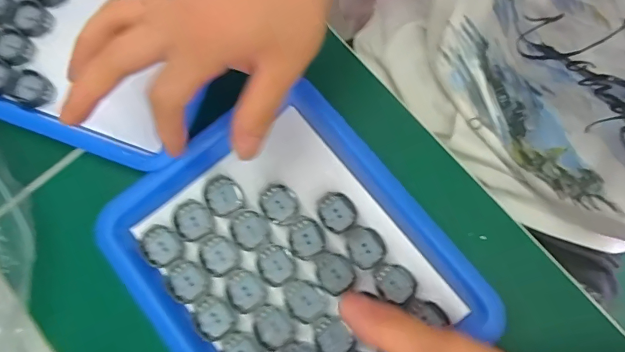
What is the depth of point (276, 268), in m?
0.281
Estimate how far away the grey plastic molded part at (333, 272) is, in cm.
28.0
